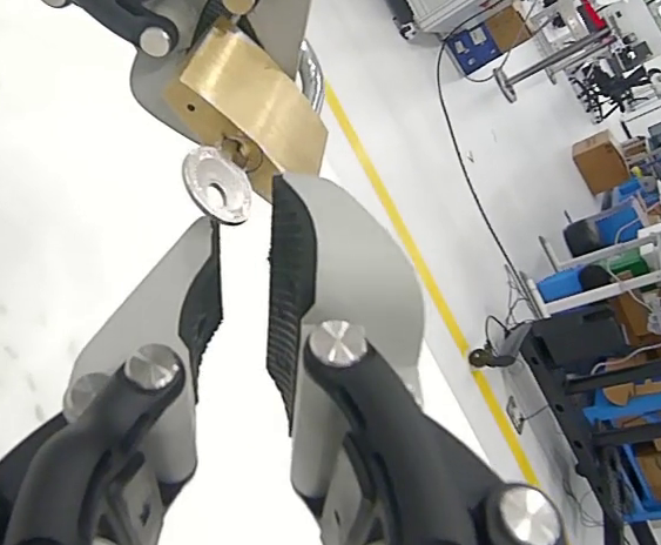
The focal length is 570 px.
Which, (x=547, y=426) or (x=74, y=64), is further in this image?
(x=547, y=426)

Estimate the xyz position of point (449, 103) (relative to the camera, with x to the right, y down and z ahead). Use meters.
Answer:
(0.720, -0.998, 3.369)

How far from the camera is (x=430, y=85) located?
3211mm

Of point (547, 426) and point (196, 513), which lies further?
point (547, 426)

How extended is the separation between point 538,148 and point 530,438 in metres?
2.847

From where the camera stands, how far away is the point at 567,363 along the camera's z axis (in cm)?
248.2

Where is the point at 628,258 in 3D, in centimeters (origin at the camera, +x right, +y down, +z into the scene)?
(176.5, -9.5, 361.3)

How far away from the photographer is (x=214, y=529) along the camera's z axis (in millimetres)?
284

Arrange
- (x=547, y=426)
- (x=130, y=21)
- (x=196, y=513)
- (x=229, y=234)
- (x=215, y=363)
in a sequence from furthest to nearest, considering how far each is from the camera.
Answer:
(x=547, y=426) → (x=229, y=234) → (x=215, y=363) → (x=196, y=513) → (x=130, y=21)

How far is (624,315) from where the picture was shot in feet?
10.173

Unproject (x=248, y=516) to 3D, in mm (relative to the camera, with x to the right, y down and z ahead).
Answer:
(-41, 129, 304)

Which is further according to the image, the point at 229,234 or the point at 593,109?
the point at 593,109

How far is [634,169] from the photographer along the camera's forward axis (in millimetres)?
6380

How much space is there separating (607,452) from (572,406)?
29.2 centimetres

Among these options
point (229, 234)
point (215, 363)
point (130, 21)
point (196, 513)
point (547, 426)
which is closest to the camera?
point (130, 21)

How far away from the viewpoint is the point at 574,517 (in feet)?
8.704

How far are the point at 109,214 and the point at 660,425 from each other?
105.25 inches

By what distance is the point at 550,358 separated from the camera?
2.522m

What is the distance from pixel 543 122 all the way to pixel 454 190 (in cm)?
273.2

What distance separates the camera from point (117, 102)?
1.032 ft

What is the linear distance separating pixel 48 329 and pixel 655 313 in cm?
328.1

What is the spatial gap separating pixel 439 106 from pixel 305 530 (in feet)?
10.295

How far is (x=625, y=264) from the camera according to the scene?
11.779ft
